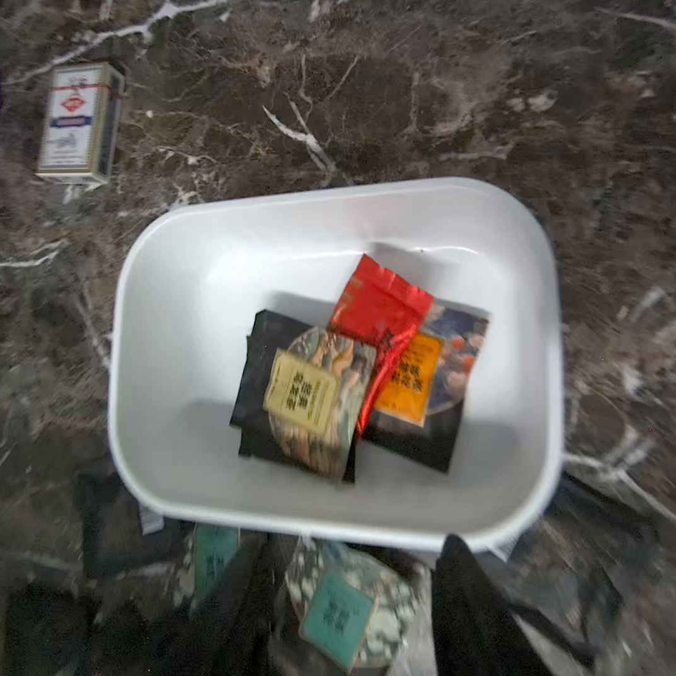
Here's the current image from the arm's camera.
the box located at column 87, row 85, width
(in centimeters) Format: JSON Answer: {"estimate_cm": 6.1}
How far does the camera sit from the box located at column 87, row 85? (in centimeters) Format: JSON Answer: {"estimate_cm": 33.8}
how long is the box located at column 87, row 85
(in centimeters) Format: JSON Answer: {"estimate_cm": 9.2}
